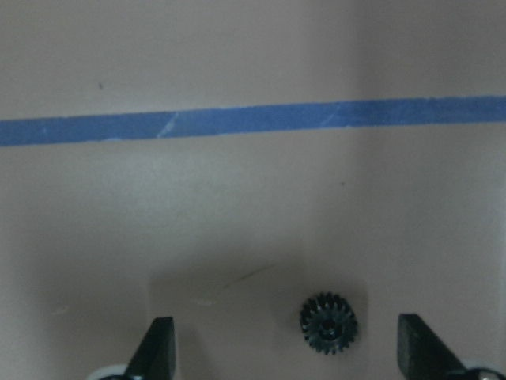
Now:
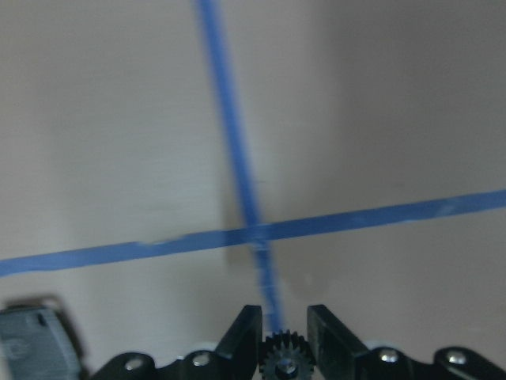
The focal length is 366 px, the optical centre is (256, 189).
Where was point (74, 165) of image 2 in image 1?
out of view
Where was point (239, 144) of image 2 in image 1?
out of view
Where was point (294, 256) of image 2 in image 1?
out of view
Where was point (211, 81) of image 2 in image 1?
out of view
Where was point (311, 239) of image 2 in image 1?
out of view
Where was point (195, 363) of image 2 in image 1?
on the gripper
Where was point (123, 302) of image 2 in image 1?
out of view
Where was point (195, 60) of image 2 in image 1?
out of view
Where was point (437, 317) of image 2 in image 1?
out of view
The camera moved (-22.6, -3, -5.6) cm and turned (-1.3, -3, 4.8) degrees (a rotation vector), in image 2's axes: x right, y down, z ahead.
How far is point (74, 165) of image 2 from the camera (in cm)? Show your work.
In image 1: out of view, so can't triangulate
Depth by eye ≈ 20.0 cm
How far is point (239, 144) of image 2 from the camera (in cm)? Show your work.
In image 1: out of view, so can't triangulate
Depth by eye ≈ 19.5 cm
